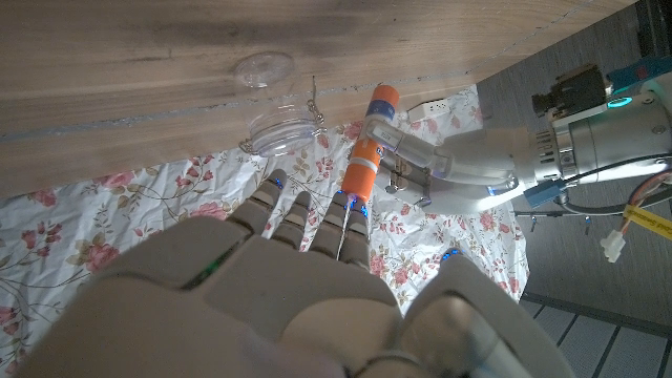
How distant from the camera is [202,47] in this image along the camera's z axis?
0.683 feet

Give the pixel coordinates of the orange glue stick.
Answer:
(366, 152)

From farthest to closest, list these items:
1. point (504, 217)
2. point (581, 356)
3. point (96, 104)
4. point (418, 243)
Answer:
point (581, 356)
point (504, 217)
point (418, 243)
point (96, 104)

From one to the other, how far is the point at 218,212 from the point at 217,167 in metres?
0.10

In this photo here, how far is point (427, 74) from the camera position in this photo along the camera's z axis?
1.649 ft

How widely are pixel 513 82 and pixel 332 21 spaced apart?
77.21 inches

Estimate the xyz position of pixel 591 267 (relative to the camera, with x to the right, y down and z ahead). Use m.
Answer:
(1.673, 0.431, 1.564)

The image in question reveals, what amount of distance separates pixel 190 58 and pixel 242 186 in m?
0.39

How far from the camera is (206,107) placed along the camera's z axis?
0.32 m

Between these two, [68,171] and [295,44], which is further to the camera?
[68,171]

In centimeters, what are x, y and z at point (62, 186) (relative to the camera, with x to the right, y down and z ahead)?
(-51.8, -1.9, 43.9)

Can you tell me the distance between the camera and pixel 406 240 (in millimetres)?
757

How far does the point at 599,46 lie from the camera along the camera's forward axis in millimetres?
1267

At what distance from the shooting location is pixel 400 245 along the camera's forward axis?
29.40 inches

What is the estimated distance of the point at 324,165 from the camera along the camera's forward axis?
2.202ft

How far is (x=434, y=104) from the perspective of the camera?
81.5 centimetres

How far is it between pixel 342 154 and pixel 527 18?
460 mm

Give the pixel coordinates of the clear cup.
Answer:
(281, 130)

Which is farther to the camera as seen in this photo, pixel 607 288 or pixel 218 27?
pixel 607 288
